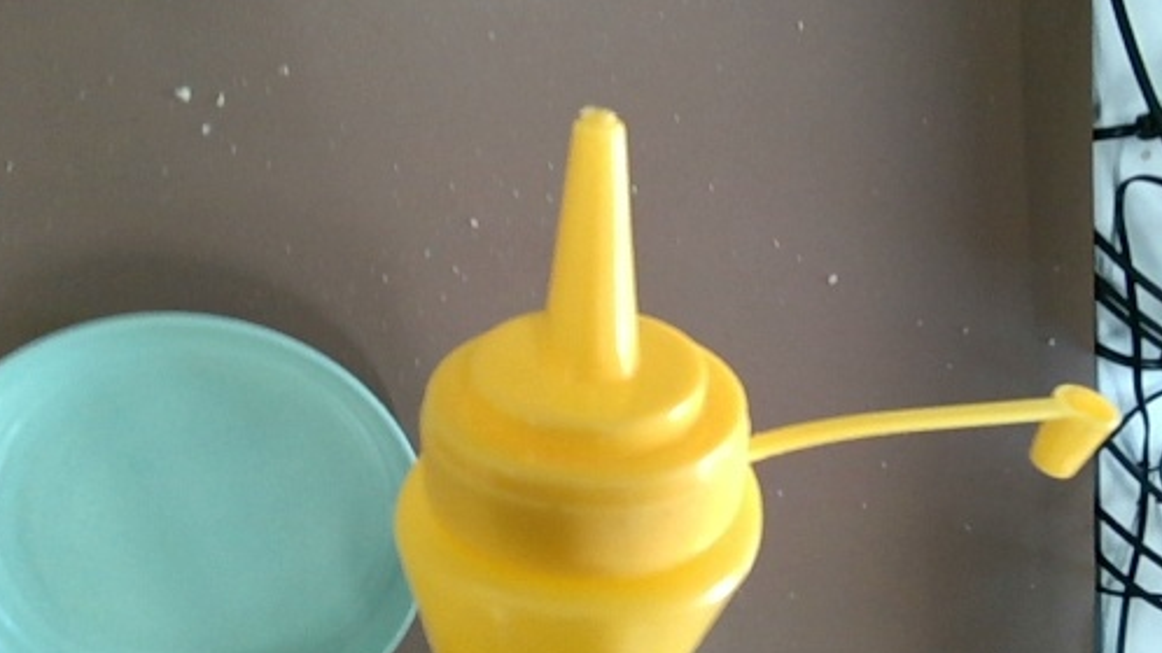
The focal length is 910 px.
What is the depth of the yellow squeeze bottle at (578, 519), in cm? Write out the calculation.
Physical size: about 3.7 cm
Edge pixels: (424, 438), (727, 597)
Size in pixels = sqrt((727 - 424)^2 + (597 - 438)^2) = 342 px
Depth = focal length * physical size / size in pixels = 910 * 3.7 / 342 = 9.8 cm
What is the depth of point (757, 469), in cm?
46.1
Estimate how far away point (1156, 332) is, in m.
0.492
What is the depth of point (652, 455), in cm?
9.4
